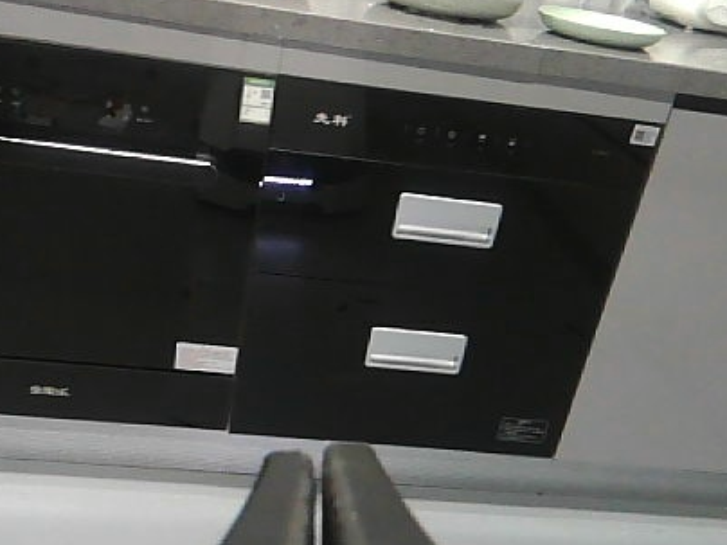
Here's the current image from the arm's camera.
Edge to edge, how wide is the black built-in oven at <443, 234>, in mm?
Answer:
601 mm
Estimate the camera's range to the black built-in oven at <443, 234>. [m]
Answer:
1.44 m
